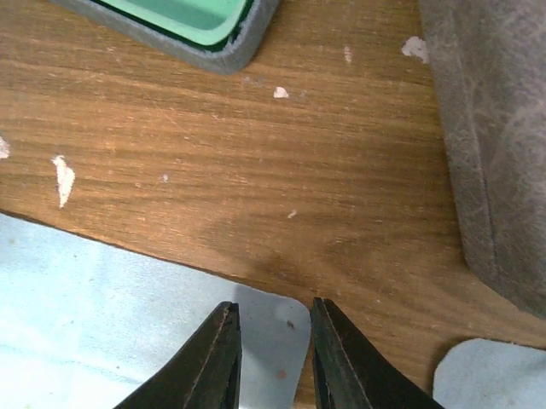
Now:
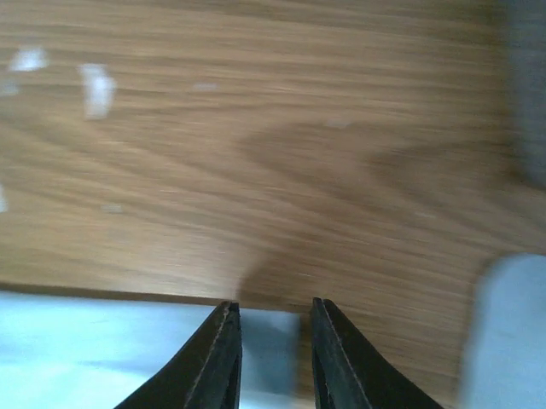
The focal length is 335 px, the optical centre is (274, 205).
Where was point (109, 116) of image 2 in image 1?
[73, 204]
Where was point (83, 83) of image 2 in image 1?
[47, 173]
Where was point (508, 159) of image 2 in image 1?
[454, 248]
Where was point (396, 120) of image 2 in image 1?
[346, 211]
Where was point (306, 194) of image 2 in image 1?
[263, 281]
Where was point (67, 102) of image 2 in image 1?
[33, 191]
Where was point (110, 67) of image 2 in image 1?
[73, 159]
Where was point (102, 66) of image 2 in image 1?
[66, 158]
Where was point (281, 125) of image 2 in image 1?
[237, 216]
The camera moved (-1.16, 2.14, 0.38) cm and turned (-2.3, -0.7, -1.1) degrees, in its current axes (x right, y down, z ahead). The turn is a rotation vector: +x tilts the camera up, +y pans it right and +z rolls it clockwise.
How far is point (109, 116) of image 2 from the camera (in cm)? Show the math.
Match in image 1: (73, 204)
Lens distortion: small
Without the rotation = (73, 204) rotated by (2.3, 0.7, 1.1) degrees = (78, 187)
Shift in y = 187 − 116 = 71 px
Pixels from centre = 187 − 205 = -18 px
Depth = (focal length × move down − pixels from centre × move ahead) ÷ shift = (335 × 2.14 − (-18) × 0.38) ÷ 71 = (716.9 − (-6.84)) ÷ 71 = 723.74 ÷ 71 = 10.2 cm
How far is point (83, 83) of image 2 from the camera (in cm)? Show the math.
Match in image 1: (47, 173)
Lens distortion: small
Without the rotation = (47, 173) rotated by (2.3, 0.7, 1.1) degrees = (53, 155)
Shift in y = 155 − 83 = 72 px
Pixels from centre = 155 − 205 = -50 px
Depth = (focal length × move down − pixels from centre × move ahead) ÷ shift = (335 × 2.14 − (-50) × 0.38) ÷ 72 = (716.9 − (-19)) ÷ 72 = 735.9 ÷ 72 = 10.2 cm
